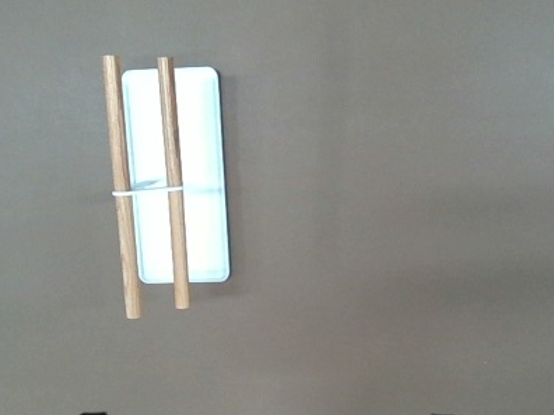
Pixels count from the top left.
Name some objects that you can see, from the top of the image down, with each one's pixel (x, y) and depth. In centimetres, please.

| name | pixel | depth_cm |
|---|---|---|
| wooden stick | [112, 81] | 46.7 |
| white rectangular tray | [197, 90] | 59.5 |

